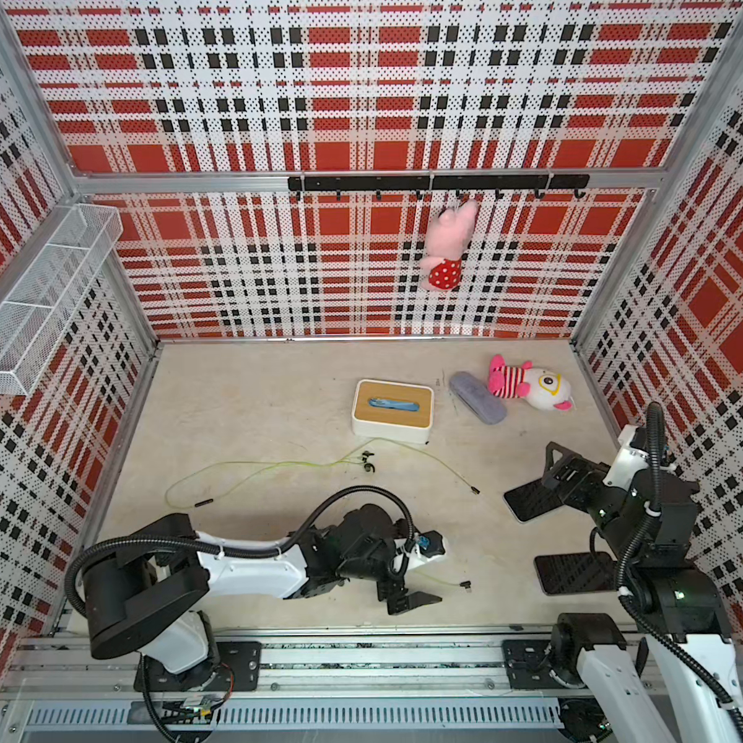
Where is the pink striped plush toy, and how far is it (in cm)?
(545, 390), 101.8 cm
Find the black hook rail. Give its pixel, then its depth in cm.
(417, 185), 90.2 cm
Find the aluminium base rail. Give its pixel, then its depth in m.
(91, 688), 0.732 m
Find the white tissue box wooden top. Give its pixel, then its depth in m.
(404, 412), 1.037 m
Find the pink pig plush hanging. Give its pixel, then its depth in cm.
(449, 231), 92.6 cm
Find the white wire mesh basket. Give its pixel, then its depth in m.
(8, 355), 0.695 m
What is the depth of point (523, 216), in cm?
99.9
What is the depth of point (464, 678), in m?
0.748
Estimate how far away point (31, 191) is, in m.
0.818
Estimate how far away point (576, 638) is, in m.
0.650
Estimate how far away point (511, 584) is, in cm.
84.3
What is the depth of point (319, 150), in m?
0.879
